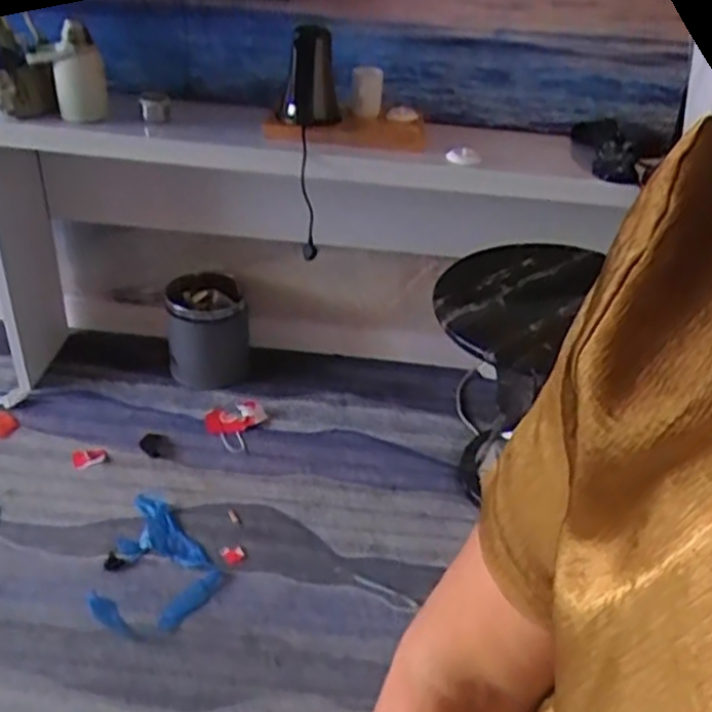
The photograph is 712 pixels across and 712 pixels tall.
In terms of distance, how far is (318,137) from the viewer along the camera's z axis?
156.5 cm

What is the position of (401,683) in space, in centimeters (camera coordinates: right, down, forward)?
(2.4, 17.5, 38.4)

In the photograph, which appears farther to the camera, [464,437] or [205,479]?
[464,437]

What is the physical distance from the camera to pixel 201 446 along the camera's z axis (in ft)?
6.15

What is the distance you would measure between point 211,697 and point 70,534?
0.52m

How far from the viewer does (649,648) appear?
21.2 centimetres

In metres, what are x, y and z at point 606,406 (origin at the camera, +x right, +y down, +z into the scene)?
(0.080, 0.016, 0.229)

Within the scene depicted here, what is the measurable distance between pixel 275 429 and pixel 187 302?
0.46 metres

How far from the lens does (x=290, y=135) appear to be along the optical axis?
173.1 centimetres

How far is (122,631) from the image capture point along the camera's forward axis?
1411 mm

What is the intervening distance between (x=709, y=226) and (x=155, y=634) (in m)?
1.42

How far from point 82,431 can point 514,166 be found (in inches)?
50.41

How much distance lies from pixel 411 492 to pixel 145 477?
66.2cm

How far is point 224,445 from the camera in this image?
6.188 ft

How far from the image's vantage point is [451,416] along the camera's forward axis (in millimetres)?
2048

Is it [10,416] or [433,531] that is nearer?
[433,531]

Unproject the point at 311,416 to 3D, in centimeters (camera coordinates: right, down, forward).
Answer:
(-12.5, 16.8, 201.3)

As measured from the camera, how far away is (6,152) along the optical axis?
5.136 ft

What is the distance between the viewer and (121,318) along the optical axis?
2163mm

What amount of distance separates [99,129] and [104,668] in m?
1.18

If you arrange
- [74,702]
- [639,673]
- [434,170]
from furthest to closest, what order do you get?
1. [434,170]
2. [74,702]
3. [639,673]

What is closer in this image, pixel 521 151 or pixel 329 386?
pixel 521 151

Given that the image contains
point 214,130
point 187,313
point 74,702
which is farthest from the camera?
point 187,313
